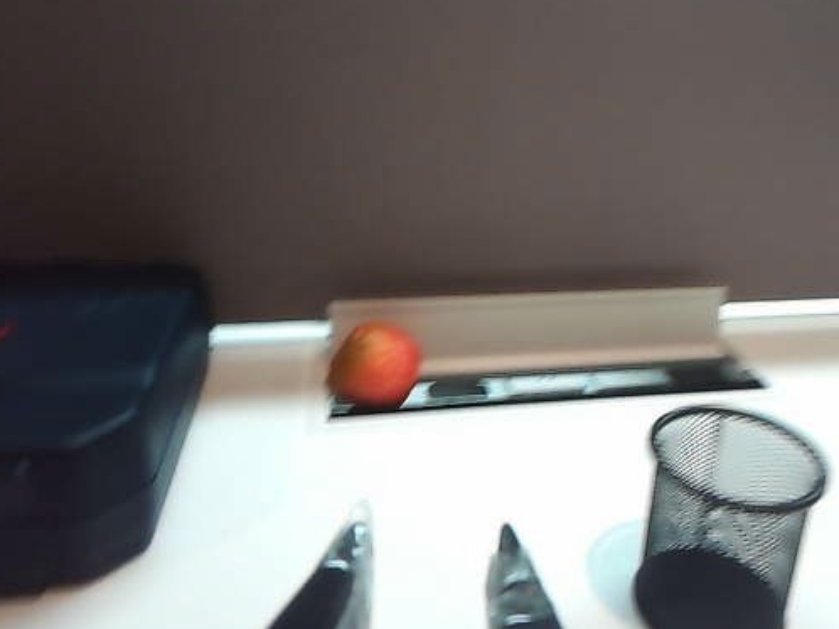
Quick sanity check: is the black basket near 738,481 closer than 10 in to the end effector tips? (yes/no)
no
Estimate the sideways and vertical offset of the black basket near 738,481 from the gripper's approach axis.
right 5.5 in, down 9.8 in
